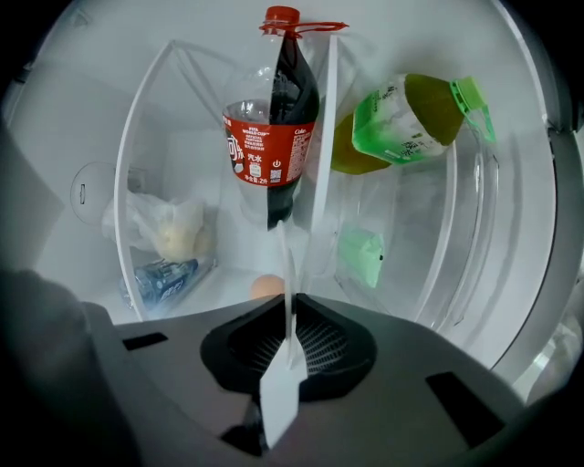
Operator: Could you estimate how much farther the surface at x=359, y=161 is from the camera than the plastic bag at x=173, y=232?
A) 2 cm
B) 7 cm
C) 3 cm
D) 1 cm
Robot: C) 3 cm
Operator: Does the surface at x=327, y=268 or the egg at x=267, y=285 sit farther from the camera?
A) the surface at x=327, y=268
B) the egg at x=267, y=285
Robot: A) the surface at x=327, y=268
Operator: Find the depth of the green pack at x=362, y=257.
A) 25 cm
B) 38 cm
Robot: A) 25 cm
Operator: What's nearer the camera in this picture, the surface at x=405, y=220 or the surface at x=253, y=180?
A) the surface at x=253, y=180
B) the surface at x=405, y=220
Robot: A) the surface at x=253, y=180
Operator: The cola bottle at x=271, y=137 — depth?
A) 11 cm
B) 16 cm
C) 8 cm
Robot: A) 11 cm
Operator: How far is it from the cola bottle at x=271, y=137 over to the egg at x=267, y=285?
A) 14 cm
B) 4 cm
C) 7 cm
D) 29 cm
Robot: A) 14 cm
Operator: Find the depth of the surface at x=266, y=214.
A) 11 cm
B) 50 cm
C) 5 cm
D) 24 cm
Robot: D) 24 cm
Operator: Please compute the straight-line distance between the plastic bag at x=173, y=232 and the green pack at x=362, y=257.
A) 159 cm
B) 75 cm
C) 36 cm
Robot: C) 36 cm
